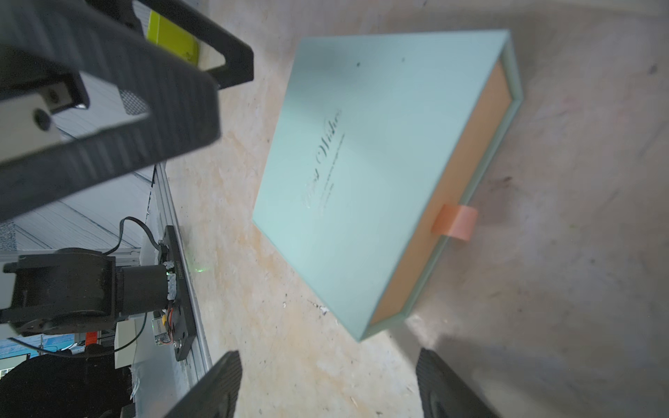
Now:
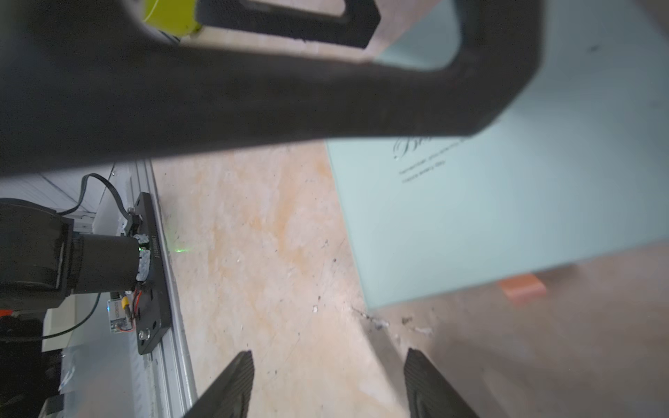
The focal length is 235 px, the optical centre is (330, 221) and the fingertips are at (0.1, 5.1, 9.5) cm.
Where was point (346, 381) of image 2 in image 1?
[309, 361]
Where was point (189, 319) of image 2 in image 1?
[207, 327]
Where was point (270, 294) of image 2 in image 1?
[255, 297]
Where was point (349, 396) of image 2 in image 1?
[311, 373]
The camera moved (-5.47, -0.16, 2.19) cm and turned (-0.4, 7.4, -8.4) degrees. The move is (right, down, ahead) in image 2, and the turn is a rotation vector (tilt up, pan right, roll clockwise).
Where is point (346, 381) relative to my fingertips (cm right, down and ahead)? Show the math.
Same point in image 1: (309, 361)
Lens distortion: small
Corrected for the turn = (309, 361) rotated by (0.4, -7.4, 8.4) degrees = (257, 355)
Shift in x = 257 - 346 = -89 px
Pixels from centre = 257 - 330 = -73 px
Depth = (focal length × move right - pixels from centre × move ahead) / shift = (235 × (-5.47) - (-73) × 2.19) / (-89) = (-1285.45 - (-159.87)) / (-89) = -1125.58 / (-89) = 12.6 cm
Right of the camera ≈ 0.9 cm
Down from the camera ≈ 8.0 cm
Offset = (right, down, depth) - fingertips = (0.9, 8.0, 12.6) - (0.1, 5.1, 9.5) = (0.8, 2.9, 3.1) cm
Between the fingers? no
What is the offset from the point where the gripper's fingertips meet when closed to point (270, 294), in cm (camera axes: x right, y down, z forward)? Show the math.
Same point in image 1: (255, 297)
Lens distortion: small
Corrected for the turn = (255, 297) rotated by (0.4, -7.4, 8.4) degrees = (209, 285)
Shift in x = 209 - 270 = -61 px
Pixels from centre = 209 - 330 = -121 px
Depth = (focal length × move right - pixels from centre × move ahead) / shift = (235 × (-5.47) - (-121) × 2.19) / (-61) = (-1285.45 - (-264.99)) / (-61) = -1020.46 / (-61) = 16.7 cm
Right of the camera ≈ -4.3 cm
Down from the camera ≈ 4.8 cm
Offset = (right, down, depth) - fingertips = (-4.3, 4.8, 16.7) - (0.1, 5.1, 9.5) = (-4.4, -0.3, 7.2) cm
Between the fingers? no
